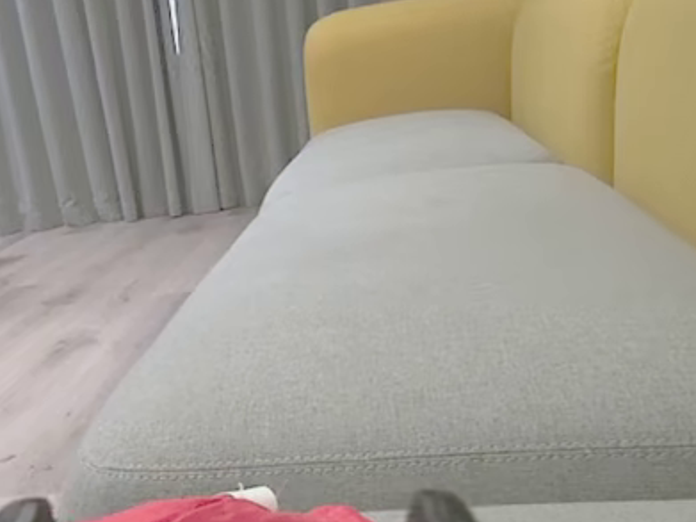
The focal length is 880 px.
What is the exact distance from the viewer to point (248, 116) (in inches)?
143.82

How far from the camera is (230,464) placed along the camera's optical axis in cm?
56.8

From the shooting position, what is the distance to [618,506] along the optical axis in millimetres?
397

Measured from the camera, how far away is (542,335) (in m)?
0.657

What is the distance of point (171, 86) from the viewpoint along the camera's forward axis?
3.647 m

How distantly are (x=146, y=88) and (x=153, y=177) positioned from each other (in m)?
0.343

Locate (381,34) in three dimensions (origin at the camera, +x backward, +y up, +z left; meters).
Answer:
(-2.756, 0.632, -0.083)

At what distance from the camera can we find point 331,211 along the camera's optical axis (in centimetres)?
122.5

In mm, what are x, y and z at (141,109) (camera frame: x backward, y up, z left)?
(-3667, 604, 838)

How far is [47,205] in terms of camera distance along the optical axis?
3756 mm

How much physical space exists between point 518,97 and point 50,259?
64.44 inches

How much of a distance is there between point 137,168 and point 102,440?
3.218 meters

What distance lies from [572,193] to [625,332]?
22.93 inches

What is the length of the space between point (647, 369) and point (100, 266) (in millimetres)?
2527

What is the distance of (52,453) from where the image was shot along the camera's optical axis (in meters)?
1.424

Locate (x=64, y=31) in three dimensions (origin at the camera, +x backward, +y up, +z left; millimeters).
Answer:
(-3625, 905, 1130)

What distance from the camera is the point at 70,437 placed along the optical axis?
1.481m
